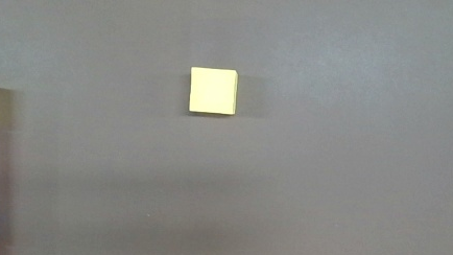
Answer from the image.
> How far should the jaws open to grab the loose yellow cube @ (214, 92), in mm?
Somewhere near 65 mm.
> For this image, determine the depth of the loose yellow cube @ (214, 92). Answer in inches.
Close to 22.1 in.
